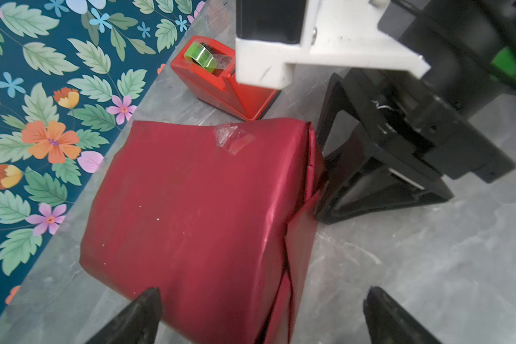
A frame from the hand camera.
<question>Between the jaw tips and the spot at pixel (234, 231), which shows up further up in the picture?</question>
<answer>the spot at pixel (234, 231)</answer>
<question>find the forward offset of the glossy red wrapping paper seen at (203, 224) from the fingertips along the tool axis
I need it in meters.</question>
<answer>0.052 meters</answer>
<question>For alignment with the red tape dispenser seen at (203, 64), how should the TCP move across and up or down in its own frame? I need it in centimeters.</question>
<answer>left 7.4 centimeters; up 7.7 centimeters</answer>
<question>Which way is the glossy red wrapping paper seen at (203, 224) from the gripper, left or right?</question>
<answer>left</answer>
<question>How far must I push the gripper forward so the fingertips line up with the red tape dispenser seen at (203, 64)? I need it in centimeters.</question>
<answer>24.5 centimeters</answer>
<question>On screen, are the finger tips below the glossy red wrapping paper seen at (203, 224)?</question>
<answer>yes</answer>
